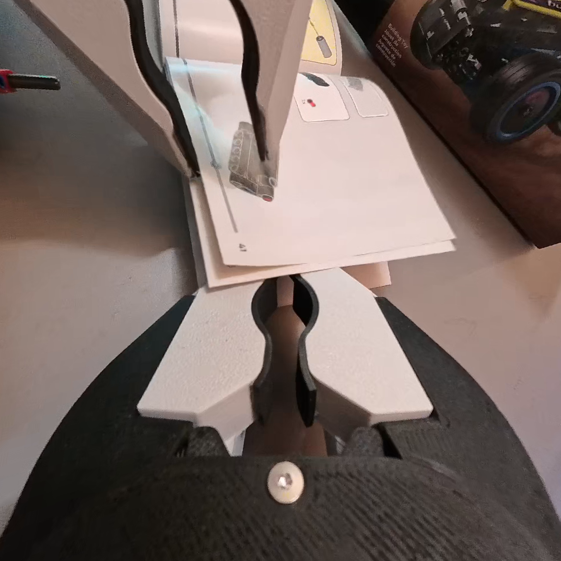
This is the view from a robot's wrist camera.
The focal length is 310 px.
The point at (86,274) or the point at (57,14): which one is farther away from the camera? the point at (86,274)
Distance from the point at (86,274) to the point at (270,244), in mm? about 76 mm
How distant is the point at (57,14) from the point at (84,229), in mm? about 80 mm
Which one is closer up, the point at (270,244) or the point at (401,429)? the point at (401,429)
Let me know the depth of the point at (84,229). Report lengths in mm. about 129 mm
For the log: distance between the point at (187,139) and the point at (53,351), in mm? about 90 mm
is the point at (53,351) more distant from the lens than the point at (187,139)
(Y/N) Y
